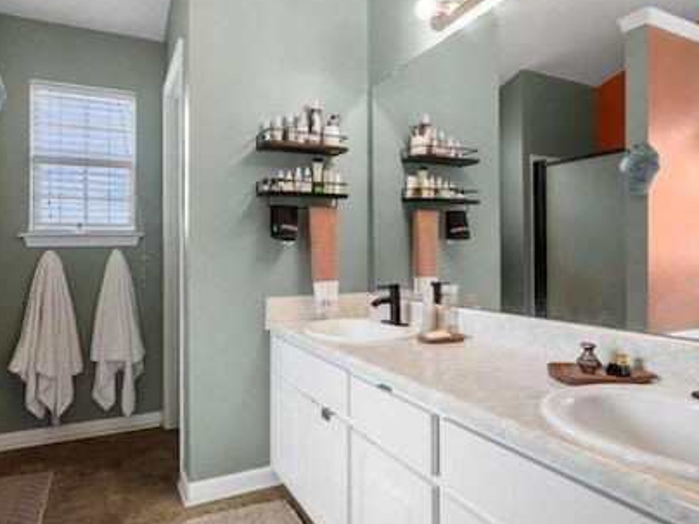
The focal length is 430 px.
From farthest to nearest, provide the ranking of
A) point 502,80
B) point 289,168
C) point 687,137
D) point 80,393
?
point 80,393, point 289,168, point 502,80, point 687,137

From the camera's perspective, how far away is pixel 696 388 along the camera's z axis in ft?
3.69

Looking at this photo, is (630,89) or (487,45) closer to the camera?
(630,89)

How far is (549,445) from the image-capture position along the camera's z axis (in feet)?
2.69

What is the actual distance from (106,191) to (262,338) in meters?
1.67

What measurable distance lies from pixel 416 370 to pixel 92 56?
118 inches

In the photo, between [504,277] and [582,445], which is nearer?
[582,445]

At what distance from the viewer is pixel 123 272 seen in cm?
275

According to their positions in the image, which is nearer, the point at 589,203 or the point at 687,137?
the point at 687,137

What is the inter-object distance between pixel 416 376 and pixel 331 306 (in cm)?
99

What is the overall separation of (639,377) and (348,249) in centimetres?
139

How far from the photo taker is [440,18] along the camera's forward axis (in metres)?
1.90

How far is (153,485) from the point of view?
7.05 feet

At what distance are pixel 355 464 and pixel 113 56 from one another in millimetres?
3023

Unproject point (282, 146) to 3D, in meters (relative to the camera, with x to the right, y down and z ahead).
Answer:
(-0.33, -0.56, 2.05)

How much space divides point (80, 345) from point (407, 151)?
7.82ft

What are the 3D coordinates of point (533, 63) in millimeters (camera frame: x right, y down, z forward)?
(602, -669, 1542)

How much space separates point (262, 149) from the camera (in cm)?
209

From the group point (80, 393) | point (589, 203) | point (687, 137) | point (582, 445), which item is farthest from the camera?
point (80, 393)

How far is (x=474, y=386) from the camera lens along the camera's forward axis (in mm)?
1141

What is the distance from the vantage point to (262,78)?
2093 millimetres

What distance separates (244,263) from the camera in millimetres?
2058

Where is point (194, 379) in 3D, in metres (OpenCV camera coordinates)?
(-0.74, 0.55, 1.97)
